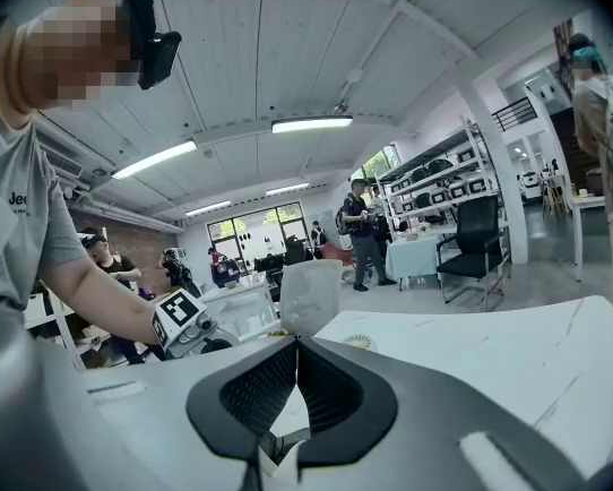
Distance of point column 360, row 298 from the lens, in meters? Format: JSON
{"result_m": 2.443}

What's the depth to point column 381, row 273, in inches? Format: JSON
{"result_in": 103.2}

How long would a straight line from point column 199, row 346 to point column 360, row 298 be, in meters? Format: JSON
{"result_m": 2.497}

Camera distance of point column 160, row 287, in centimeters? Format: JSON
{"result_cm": 345.0}

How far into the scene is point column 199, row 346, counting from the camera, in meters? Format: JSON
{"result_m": 0.237}

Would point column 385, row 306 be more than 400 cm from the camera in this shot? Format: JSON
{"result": false}

